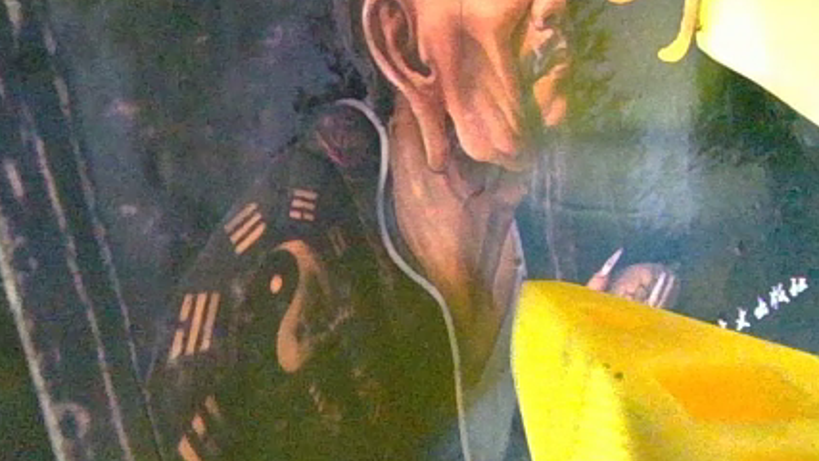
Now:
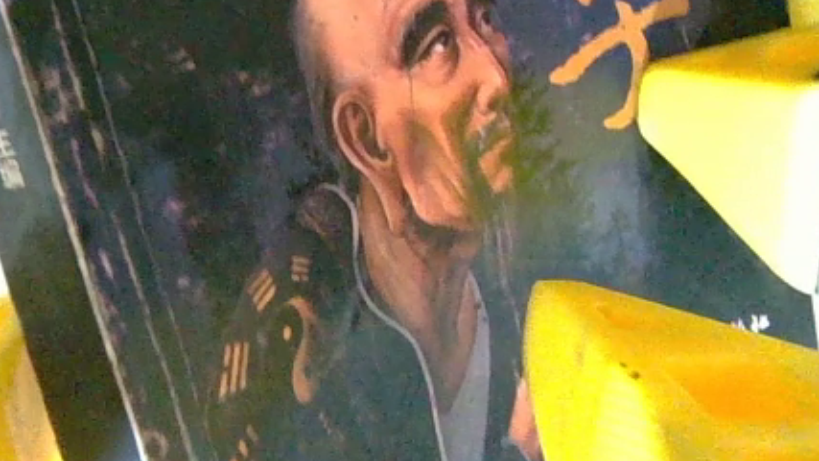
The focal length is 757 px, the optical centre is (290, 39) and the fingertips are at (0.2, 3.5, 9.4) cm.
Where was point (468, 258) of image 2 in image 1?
[513, 204]
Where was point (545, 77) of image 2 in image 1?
out of view
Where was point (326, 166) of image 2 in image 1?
[350, 75]
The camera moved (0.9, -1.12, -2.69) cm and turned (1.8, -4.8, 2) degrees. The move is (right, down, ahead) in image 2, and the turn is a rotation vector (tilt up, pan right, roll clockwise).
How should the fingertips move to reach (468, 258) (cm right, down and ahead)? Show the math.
Same point in image 1: (513, 204)
Lens distortion: small
Corrected for the turn = (513, 204) rotated by (-1.8, 4.8, -2) degrees = (592, 225)
Disparity in x = 592 − 468 = 124 px
Pixels from centre = 592 − 290 = 302 px
Depth = (focal length × move right − pixels from centre × move ahead) ÷ disparity = (757 × 0.9 − 302 × (-2.69)) ÷ 124 = (681.3 − (-812.38)) ÷ 124 = 1493.68 ÷ 124 = 12.0 cm
Right of the camera = (x − centre x) × depth ÷ focal length = (468 − 290) × 12.0 ÷ 757 = 2.8 cm
Down from the camera = (y − centre y) × depth ÷ focal length = (258 − 39) × 12.0 ÷ 757 = 3.5 cm
Offset = (right, down, depth) − fingertips = (2.8, 3.5, 12.0) − (0.2, 3.5, 9.4) = (2.6, 0.0, 2.6) cm
If I closed now, would that point be between the fingertips? no
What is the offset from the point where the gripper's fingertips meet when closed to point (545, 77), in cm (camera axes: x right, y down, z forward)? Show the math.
Same point in image 1: out of view, so can't triangulate
Estimated depth ≈ 11.9 cm
Right of the camera = (x − centre x) × depth ÷ focal length = (545 − 290) × 11.9 ÷ 757 = 4.0 cm
Down from the camera = (y − centre y) × depth ÷ focal length = (77 − 39) × 11.9 ÷ 757 = 0.6 cm
Offset = (right, down, depth) − fingertips = (4.0, 0.6, 11.9) − (0.2, 3.5, 9.4) = (3.8, -2.9, 2.5) cm
If I closed now, would that point be between the fingertips? no
